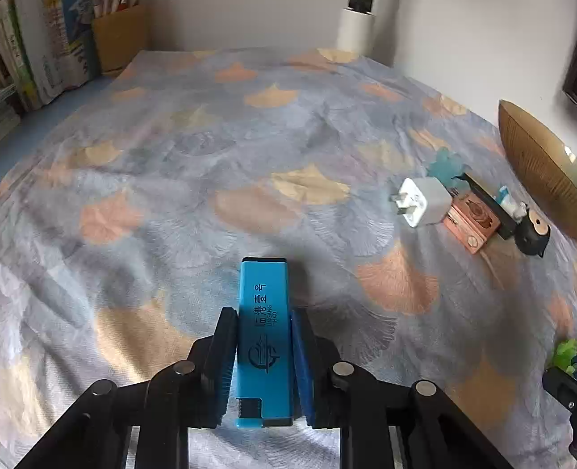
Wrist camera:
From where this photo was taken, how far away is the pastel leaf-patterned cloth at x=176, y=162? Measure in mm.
189 millimeters
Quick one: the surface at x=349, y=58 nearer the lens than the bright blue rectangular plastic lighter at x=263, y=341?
no
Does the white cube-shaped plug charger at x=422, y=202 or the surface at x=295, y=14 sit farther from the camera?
the surface at x=295, y=14
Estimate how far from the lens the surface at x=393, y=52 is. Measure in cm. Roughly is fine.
34 centimeters
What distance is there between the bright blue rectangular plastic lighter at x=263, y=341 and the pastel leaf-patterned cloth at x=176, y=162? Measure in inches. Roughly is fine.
6 inches
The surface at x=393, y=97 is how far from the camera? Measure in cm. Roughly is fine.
29 centimeters
